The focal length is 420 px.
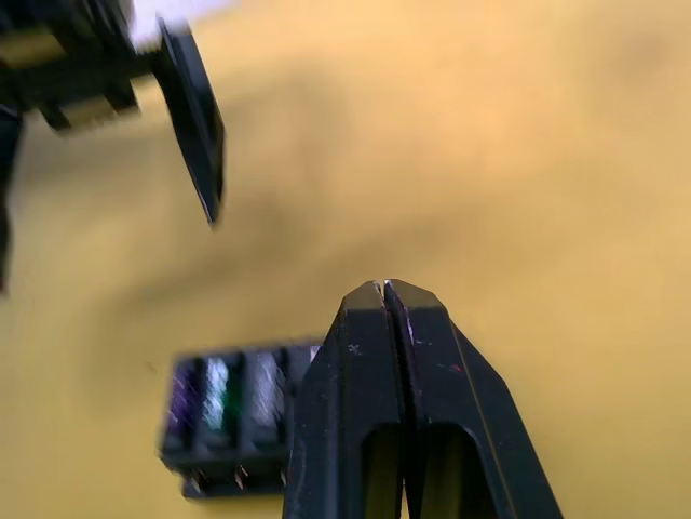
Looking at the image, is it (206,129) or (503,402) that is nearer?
(503,402)

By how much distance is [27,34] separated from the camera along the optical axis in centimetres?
14.9

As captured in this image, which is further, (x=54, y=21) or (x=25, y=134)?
(x=25, y=134)

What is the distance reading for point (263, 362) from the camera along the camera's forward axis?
0.142 metres

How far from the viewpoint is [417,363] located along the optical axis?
0.065 meters

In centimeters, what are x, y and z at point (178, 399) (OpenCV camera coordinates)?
(-5.5, 4.7, 13.9)

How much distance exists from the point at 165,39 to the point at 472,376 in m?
0.161

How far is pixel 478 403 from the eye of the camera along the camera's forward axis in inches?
2.42

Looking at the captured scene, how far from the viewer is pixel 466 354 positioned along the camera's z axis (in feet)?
0.225

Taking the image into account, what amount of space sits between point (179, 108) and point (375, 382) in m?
0.137

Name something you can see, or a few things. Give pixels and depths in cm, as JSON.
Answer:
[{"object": "box", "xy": [226, 410], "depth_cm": 13.3}]

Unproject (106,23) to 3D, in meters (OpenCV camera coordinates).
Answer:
(-0.089, -0.087, 0.155)

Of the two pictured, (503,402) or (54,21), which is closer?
(503,402)

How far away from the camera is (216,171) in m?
0.157

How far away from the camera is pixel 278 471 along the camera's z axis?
0.136 metres

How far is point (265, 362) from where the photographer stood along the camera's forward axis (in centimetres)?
14.2

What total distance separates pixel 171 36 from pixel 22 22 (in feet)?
0.159
